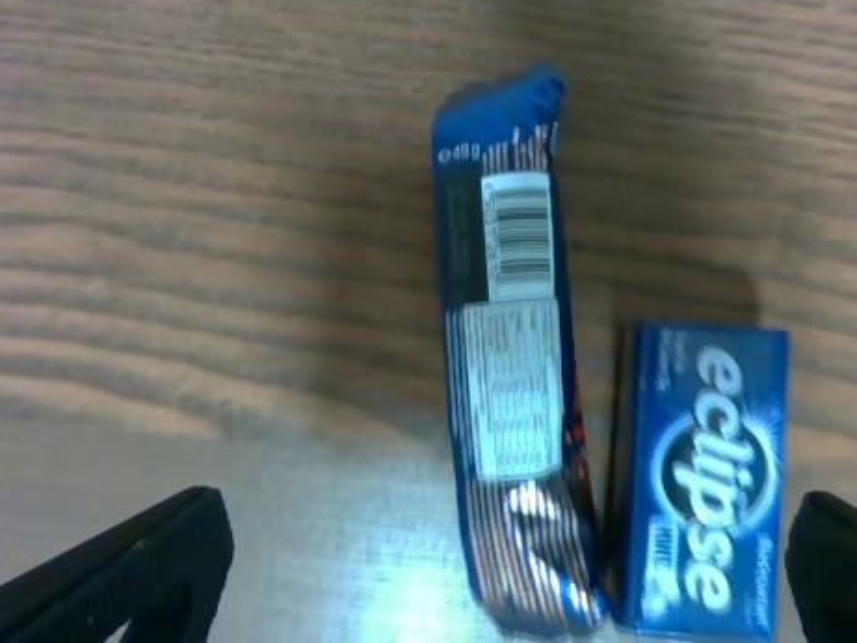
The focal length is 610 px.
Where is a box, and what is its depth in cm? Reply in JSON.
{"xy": [699, 450], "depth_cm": 14.5}
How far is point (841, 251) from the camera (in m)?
0.17
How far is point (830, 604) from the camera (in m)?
0.08
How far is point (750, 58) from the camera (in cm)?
17.4
